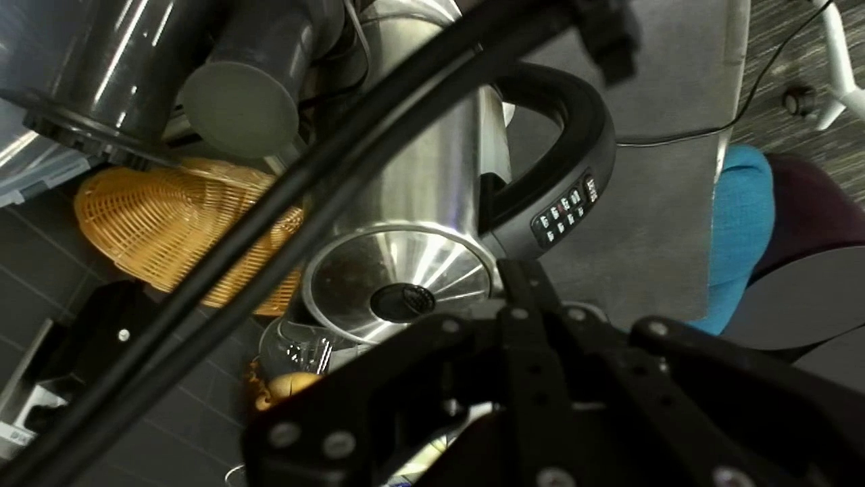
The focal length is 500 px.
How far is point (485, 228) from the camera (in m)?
0.269
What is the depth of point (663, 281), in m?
0.678
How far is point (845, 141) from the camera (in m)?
1.558
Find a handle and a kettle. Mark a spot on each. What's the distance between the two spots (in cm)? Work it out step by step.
Handle: pixel (532, 210), depth ≈ 27.0 cm
Kettle: pixel (440, 217), depth ≈ 26.0 cm
Difference in the image plane ≈ 5.1 cm
Depth difference = 27.0 - 26.0 = 1.0 cm
Straight-line distance = sqrt(difference in the image plane^2 + depth difference^2) = sqrt(5.1^2 + 1.0^2) = 5.2 cm
